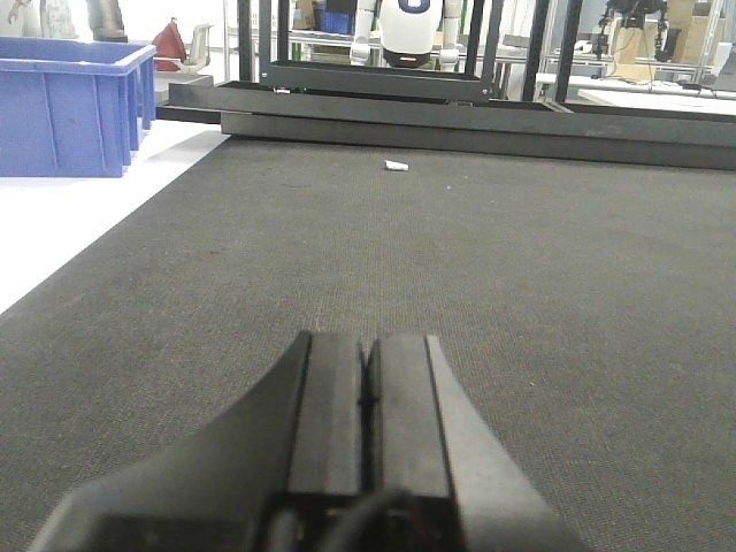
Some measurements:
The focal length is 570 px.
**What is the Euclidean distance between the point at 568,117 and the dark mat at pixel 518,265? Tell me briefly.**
Looks like 0.532 m.

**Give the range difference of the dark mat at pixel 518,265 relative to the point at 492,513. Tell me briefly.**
Around 0.472 m, I think.

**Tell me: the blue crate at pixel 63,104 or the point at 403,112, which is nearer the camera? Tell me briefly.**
the blue crate at pixel 63,104

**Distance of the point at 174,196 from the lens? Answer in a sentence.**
It's 0.686 m away.

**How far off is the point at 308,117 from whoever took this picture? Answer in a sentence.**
I'd say 0.981 m.

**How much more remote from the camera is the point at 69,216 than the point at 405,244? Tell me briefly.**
Roughly 0.128 m farther from the camera.

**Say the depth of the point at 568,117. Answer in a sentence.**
Its depth is about 0.968 m.

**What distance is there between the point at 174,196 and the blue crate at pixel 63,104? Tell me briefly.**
About 0.280 m, straight-line.

